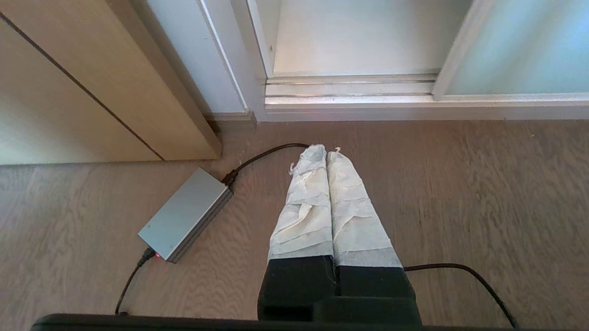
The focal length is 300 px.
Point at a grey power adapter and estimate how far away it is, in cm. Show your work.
Location: (185, 215)
Opposite edges: (154, 250), (217, 180)
Apparent size = √((217 - 154)² + (250 - 180)²) = 94 px
True size ≈ 20.5 cm
Depth = focal length · true size / apparent size = 300 · 20.5 / 94 = 65.4 cm
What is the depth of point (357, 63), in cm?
82.9
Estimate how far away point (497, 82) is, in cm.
70.0
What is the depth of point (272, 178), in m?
0.78
